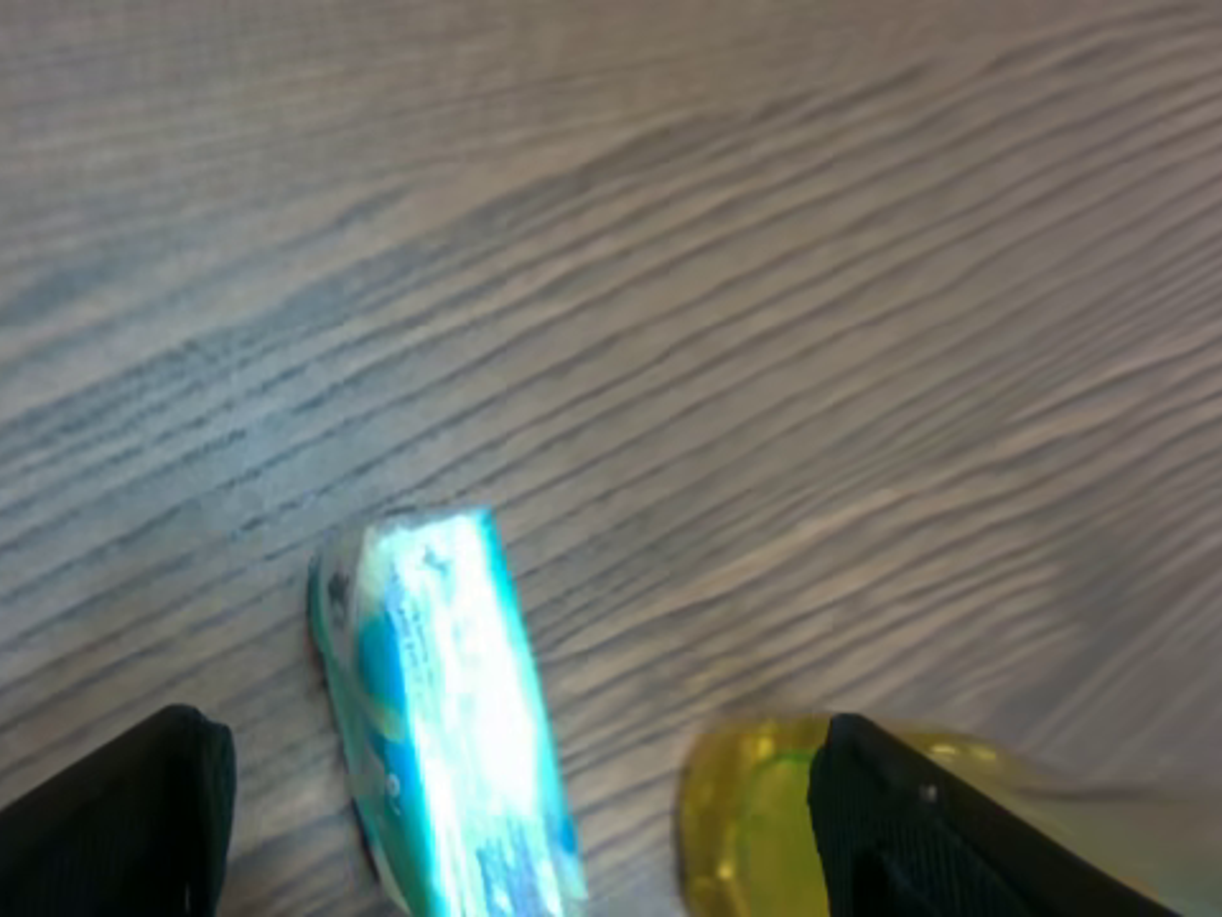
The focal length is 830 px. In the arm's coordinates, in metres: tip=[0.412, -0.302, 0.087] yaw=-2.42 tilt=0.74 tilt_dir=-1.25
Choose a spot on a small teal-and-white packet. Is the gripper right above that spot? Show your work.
Small teal-and-white packet: at (444, 727)
Where the gripper would land: (418, 721)
Error right in the image ≈ 0.004 m
Error up in the image ≈ -0.001 m
Image right, in the arm's axes = (cos(yaw), sin(yaw)) = (cos(-2.42), sin(-2.42)) = (-0.751, -0.661)
Image up, in the arm's axes = (-sin(yaw), cos(yaw)) = (0.661, -0.751)
Move = error right · image right + error up · image up = 0.004 · (-0.751, -0.661) + (-0.001) · (0.661, -0.751) = (-0.004, -0.002) m
Target = tip + move = (0.412, -0.302) + (-0.004, -0.002) = (0.408, -0.304) m
Distance to move = √((-0.004)² + (-0.002)²) = 0.004 m
Lined up (within 0.02 m)? 0.004 < 0.02, so yes
